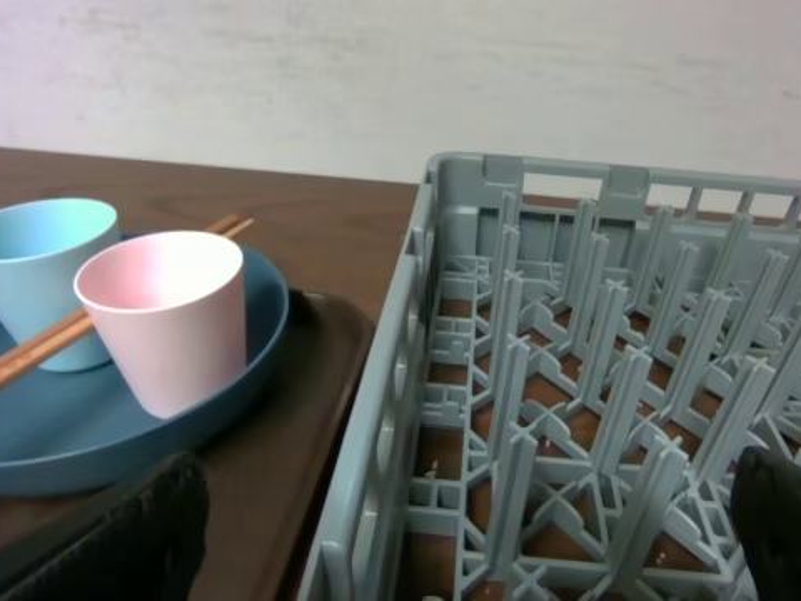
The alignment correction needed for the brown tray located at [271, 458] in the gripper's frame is 10 centimeters left and 12 centimeters down.
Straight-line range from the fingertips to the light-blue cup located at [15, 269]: 28 centimeters.
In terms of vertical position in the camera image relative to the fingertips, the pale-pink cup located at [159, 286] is further up.
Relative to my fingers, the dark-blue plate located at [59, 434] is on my left.
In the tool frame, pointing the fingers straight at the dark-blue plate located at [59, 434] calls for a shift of 21 centimeters left and 11 centimeters down.
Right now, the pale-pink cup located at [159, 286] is 27 centimeters from the gripper tips.
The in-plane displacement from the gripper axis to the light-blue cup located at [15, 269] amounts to 22 centimeters left and 3 centimeters down.
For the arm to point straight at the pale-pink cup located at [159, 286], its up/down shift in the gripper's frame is 5 centimeters down.
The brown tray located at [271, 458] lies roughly 22 centimeters from the fingertips.
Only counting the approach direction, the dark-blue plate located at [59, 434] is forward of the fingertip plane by 15 centimeters.
